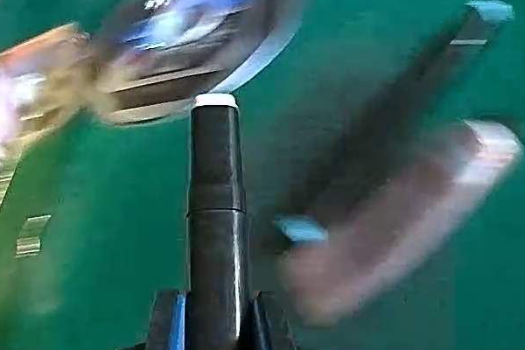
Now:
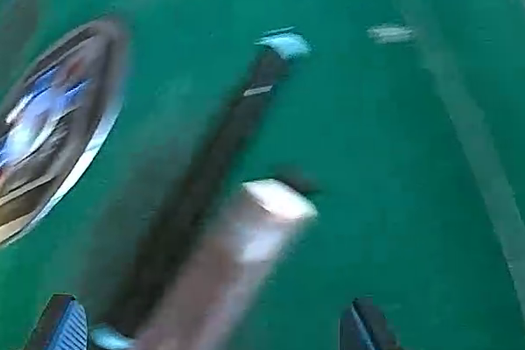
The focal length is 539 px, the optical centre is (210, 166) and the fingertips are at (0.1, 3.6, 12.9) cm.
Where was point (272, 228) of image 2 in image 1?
[491, 161]
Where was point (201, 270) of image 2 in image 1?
[410, 183]
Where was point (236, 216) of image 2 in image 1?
[458, 144]
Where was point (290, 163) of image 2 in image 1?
[497, 111]
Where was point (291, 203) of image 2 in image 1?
[510, 143]
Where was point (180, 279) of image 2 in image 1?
[383, 188]
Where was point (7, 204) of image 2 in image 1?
[152, 85]
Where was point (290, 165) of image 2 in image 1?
[498, 113]
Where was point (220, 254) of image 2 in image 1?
[436, 172]
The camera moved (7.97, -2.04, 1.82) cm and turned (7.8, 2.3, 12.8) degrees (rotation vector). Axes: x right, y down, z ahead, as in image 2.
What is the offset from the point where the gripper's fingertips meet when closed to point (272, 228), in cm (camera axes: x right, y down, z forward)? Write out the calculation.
In image 1: (491, 161)
Lens distortion: too large to triangulate
Estimated depth ≈ 18.0 cm
Right of the camera = (x − centre x) × depth ÷ focal length = (272 − 210) × 18.0 ÷ 539 = 2.1 cm
Down from the camera = (y − centre y) × depth ÷ focal length = (228 − 166) × 18.0 ÷ 539 = 2.1 cm
From the fingertips = (right, down, depth) − fingertips = (2.1, 2.1, 18.0) − (0.1, 3.6, 12.9) = (2.0, -1.5, 5.1) cm
Between the fingers? no
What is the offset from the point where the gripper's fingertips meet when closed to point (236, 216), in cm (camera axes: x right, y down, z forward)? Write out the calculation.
In image 1: (458, 144)
Lens distortion: too large to triangulate
Estimated depth ≈ 18.7 cm
Right of the camera = (x − centre x) × depth ÷ focal length = (236 − 210) × 18.7 ÷ 539 = 0.9 cm
Down from the camera = (y − centre y) × depth ÷ focal length = (216 − 166) × 18.7 ÷ 539 = 1.7 cm
From the fingertips = (right, down, depth) − fingertips = (0.9, 1.7, 18.7) − (0.1, 3.6, 12.9) = (0.8, -1.9, 5.8) cm
Between the fingers? no
